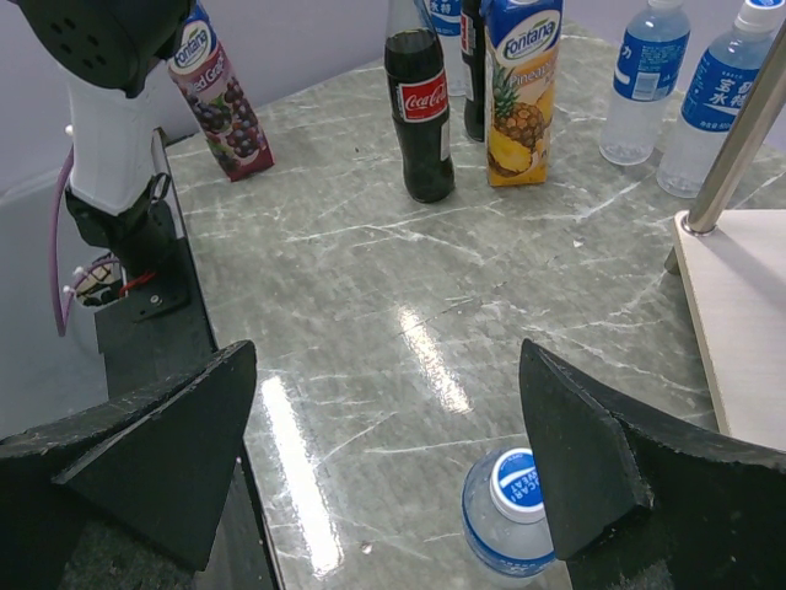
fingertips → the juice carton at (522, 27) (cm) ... 41.9
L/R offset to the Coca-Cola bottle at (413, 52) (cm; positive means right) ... 1.3
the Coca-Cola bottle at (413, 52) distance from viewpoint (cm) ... 46.4
